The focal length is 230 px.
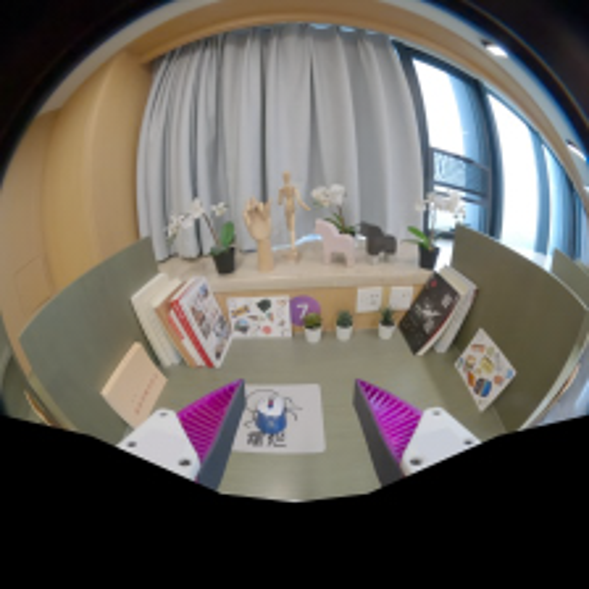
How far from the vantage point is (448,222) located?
3.850 ft

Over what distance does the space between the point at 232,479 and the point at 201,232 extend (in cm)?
95.8

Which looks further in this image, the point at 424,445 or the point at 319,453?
the point at 319,453

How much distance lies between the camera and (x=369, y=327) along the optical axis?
0.797 m

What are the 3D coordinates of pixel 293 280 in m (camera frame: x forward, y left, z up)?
(0.721, 0.006, 0.043)

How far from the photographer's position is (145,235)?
0.929 meters

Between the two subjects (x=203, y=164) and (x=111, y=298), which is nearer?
(x=111, y=298)

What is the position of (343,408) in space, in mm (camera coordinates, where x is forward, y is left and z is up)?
(511, -119, -285)

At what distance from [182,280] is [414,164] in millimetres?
1125

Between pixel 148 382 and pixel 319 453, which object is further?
pixel 148 382

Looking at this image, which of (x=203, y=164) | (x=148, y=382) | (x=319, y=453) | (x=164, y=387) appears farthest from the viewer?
(x=203, y=164)

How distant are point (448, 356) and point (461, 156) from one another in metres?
1.245

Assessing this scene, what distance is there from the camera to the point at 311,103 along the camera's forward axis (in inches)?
30.88

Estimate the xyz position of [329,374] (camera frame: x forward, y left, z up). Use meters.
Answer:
(0.621, -0.099, -0.229)

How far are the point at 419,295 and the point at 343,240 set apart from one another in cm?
33.1

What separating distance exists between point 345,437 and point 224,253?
2.138 ft

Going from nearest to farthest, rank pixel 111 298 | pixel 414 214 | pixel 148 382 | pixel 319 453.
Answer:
pixel 319 453, pixel 111 298, pixel 148 382, pixel 414 214

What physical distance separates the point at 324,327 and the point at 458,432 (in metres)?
0.733

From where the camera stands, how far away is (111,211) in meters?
0.718

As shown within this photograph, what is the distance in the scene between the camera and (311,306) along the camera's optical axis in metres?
0.761

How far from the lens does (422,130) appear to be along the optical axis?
861mm

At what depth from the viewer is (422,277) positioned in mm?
710

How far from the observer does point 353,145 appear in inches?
32.30
